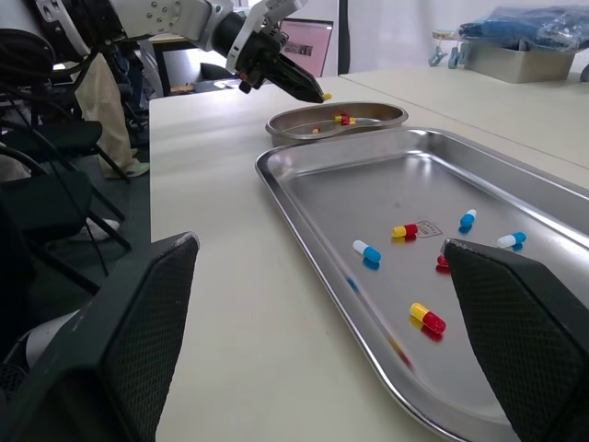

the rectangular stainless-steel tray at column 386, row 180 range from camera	0.341 metres
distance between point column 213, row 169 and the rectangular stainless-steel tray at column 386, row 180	0.183 metres
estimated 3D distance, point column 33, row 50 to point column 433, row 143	0.381 metres
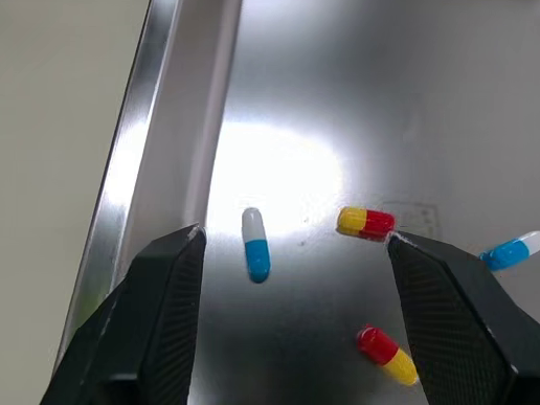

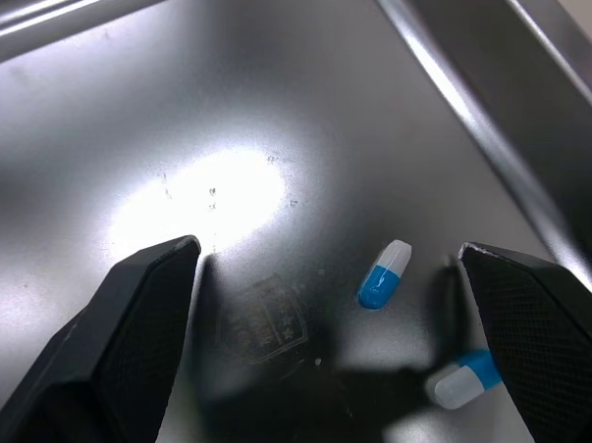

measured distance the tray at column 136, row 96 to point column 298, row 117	0.054 metres
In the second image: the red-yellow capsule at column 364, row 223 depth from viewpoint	0.142 metres
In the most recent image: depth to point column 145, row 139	0.122 metres
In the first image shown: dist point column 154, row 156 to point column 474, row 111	0.444 metres
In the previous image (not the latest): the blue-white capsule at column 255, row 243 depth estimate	0.137 metres
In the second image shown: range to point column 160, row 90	0.136 metres
